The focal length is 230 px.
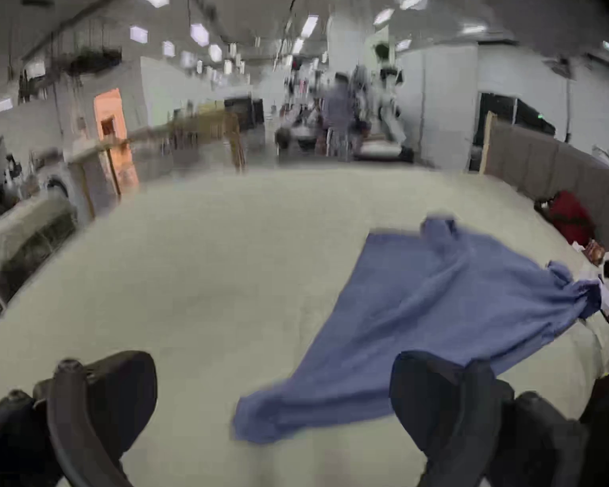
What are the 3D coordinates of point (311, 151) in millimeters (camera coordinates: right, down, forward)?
(140, -1543, 3591)

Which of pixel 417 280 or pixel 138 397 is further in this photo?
pixel 417 280

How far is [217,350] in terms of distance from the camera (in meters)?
0.26

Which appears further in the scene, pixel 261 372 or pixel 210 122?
pixel 210 122

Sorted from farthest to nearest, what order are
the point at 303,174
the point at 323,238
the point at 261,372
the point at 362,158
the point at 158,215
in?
the point at 362,158 > the point at 303,174 > the point at 158,215 > the point at 323,238 > the point at 261,372

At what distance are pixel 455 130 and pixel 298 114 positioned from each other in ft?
7.85

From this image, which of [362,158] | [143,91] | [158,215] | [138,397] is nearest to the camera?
[138,397]

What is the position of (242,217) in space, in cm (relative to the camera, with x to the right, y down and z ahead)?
(-16.3, -7.0, 58.1)

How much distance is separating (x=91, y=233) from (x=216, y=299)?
658 millimetres

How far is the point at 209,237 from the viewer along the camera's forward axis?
498mm

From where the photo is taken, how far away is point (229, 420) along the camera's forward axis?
0.593 feet

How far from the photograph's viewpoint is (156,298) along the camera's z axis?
0.33 meters

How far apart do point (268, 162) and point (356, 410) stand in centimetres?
326.7

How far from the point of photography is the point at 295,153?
346.6 centimetres

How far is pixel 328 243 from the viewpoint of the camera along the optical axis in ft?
1.54

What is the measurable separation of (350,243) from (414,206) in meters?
0.31

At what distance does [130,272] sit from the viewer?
0.38m

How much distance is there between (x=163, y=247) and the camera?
0.46m

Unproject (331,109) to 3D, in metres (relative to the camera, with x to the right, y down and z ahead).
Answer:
(0.390, -1.730, 2.613)

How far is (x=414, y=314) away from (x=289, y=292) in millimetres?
195

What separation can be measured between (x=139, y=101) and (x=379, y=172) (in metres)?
7.02

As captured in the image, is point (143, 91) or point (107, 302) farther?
point (143, 91)

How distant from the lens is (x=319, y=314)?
0.31 m
